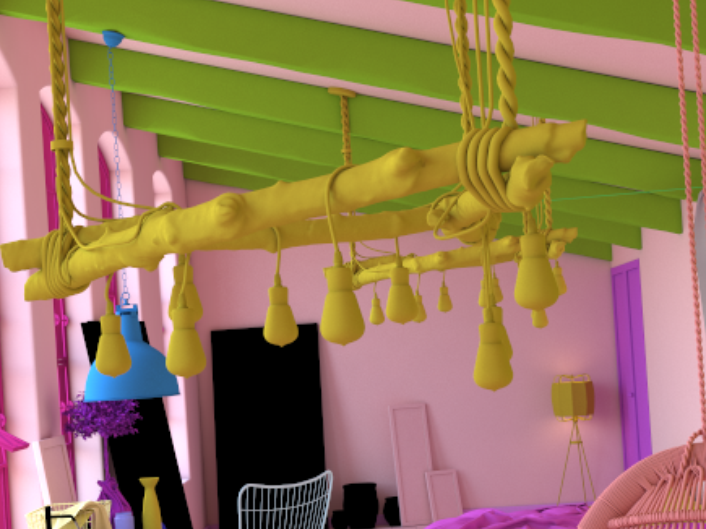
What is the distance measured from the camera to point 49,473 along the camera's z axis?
26.8ft

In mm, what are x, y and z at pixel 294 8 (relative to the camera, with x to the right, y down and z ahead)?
(-309, -1342, 7654)

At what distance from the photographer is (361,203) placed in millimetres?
3270

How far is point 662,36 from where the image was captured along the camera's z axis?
5.72m

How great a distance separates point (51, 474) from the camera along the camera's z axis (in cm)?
819

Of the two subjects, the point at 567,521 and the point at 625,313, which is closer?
the point at 567,521

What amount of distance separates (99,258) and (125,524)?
15.5 ft

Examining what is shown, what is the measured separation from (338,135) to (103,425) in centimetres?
422

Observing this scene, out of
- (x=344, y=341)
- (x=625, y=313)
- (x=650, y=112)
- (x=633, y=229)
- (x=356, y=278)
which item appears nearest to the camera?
(x=344, y=341)

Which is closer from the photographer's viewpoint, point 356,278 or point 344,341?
point 344,341

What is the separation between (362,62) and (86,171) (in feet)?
10.2

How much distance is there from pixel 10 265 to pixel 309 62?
381 cm

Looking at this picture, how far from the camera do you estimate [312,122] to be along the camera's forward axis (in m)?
9.81

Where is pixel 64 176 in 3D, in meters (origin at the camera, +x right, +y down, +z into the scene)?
(-0.84, -0.26, 4.19)

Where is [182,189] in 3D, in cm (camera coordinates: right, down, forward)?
(-181, -80, 1529)

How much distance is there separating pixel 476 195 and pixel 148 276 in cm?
962

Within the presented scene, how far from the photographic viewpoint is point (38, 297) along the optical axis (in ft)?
14.0

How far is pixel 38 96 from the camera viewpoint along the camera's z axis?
29.0 ft

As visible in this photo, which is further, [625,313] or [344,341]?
[625,313]

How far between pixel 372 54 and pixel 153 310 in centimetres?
548

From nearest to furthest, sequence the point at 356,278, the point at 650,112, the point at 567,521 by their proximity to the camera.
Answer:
the point at 650,112 → the point at 356,278 → the point at 567,521

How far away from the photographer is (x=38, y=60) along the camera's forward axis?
29.3 ft

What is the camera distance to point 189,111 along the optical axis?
38.9 ft
